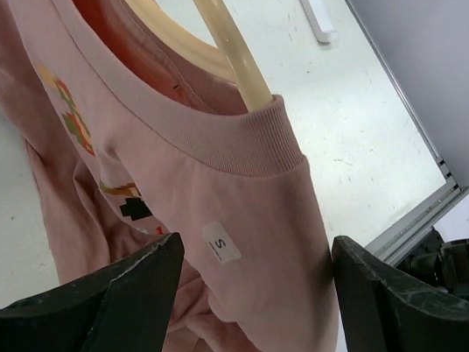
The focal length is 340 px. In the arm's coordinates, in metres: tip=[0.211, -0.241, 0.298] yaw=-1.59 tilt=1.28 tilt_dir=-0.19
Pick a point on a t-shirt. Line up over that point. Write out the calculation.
T-shirt: pixel (257, 191)
Going straight down, the gripper lands at: (255, 241)
Error right in the picture ≈ -0.012 m
Error up in the picture ≈ 0.011 m
Picture right, in the arm's axes = (cos(yaw), sin(yaw)) = (cos(-1.59), sin(-1.59)) = (-0.019, -1.000)
Picture up, in the arm's axes = (-sin(yaw), cos(yaw)) = (1.000, -0.019)
Move = error right * picture right + error up * picture up = -0.012 * (-0.019, -1.000) + 0.011 * (1.000, -0.019) = (0.011, 0.012) m
New position = tip + move = (0.211, -0.241) + (0.011, 0.012) = (0.222, -0.229) m
Distance to move = sqrt(0.011^2 + 0.012^2) = 0.016 m
Lined up to begin with (within 0.02 m)? 0.016 < 0.02, so yes
